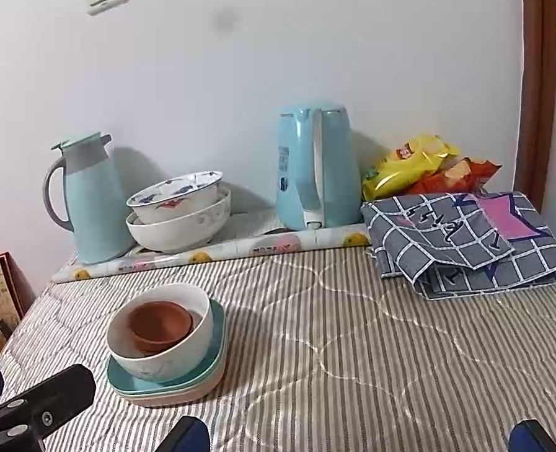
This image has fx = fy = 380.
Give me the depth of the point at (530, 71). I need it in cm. 59
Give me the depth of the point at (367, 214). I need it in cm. 54
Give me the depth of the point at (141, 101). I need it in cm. 71
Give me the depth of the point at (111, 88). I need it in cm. 70
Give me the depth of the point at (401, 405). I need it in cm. 31
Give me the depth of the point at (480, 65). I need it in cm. 63
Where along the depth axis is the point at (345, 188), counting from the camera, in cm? 61
